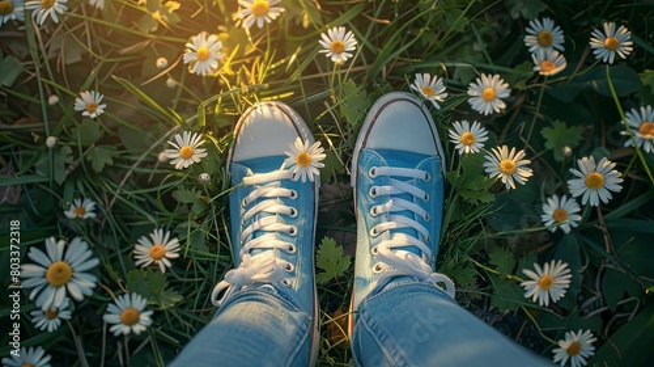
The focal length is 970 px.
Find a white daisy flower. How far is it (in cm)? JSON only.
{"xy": [59, 273], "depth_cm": 99.3}
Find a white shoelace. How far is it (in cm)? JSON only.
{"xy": [264, 241], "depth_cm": 100.4}
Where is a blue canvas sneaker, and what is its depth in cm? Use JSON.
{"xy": [396, 197], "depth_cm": 102.6}
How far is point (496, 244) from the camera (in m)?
1.04
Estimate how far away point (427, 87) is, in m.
1.01
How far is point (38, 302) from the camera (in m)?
0.99
